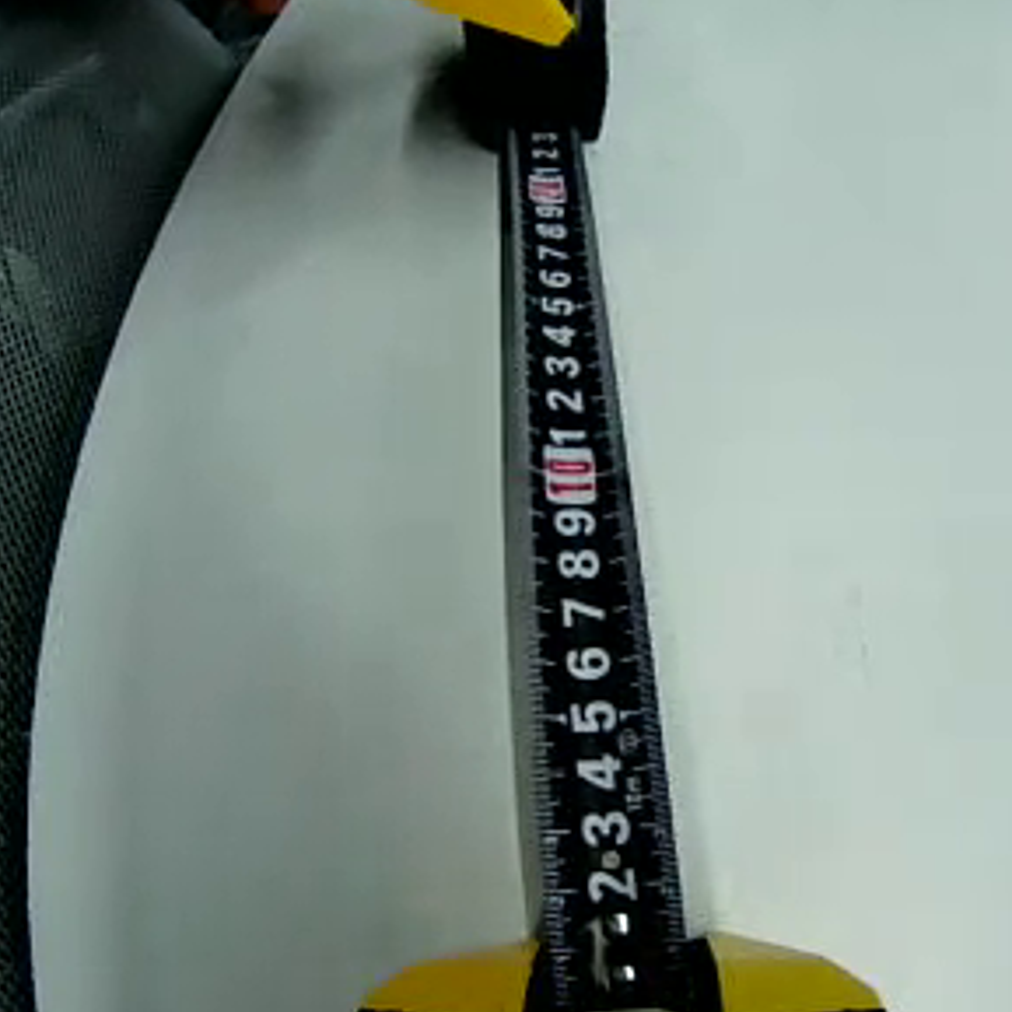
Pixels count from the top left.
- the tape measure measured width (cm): 2.4
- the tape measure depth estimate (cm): 13.0
